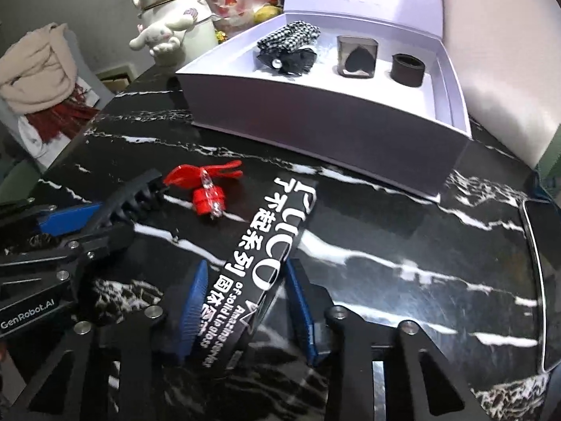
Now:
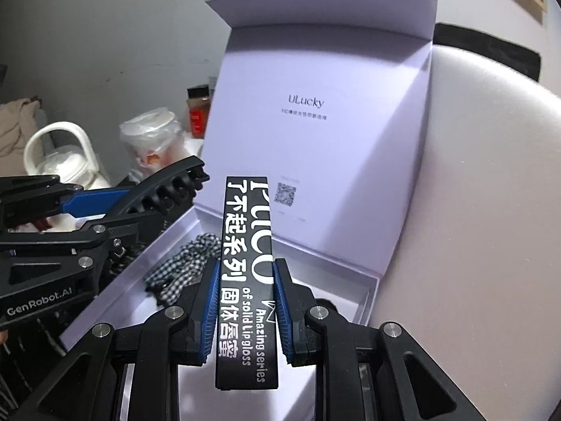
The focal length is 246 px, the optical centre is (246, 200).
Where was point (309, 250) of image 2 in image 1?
[387, 23]
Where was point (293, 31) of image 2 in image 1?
out of view
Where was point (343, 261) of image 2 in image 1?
[413, 29]
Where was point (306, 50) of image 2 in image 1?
out of view
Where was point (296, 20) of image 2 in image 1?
out of view
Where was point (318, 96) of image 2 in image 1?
out of view
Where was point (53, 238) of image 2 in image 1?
on the gripper
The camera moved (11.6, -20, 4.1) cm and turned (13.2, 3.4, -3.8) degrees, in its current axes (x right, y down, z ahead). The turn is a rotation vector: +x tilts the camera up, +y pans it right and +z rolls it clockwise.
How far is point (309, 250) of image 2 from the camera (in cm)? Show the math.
In image 1: (387, 23)
Lens distortion: too large to triangulate
Depth by eye ~ 22.1 cm
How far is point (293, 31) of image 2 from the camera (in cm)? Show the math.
In image 1: out of view, so can't triangulate
Depth by eye ~ 20.4 cm
